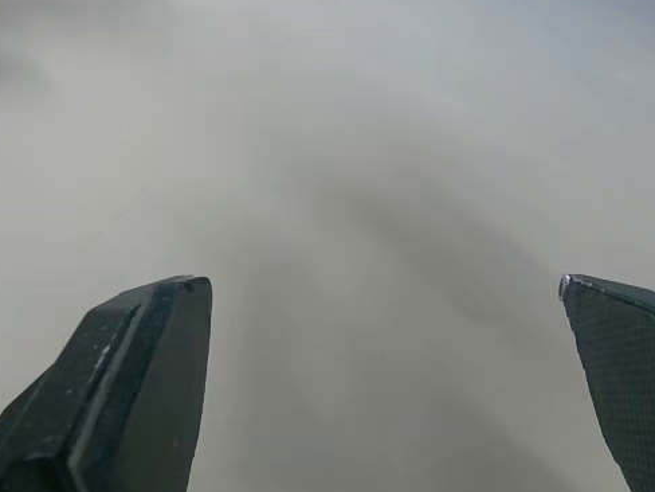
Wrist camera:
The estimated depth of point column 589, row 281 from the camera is 9.1 centimetres.
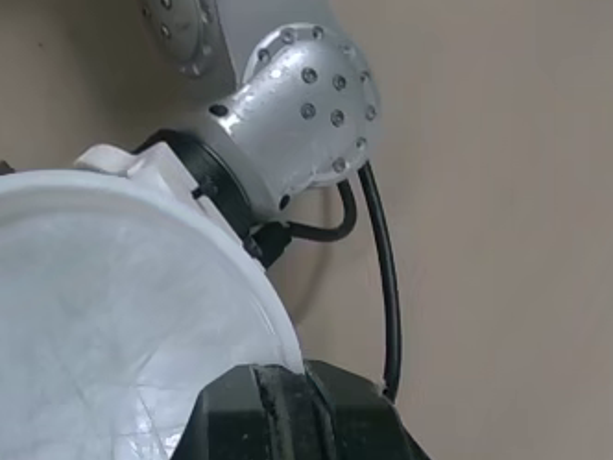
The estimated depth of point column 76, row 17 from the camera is 25.9 centimetres.
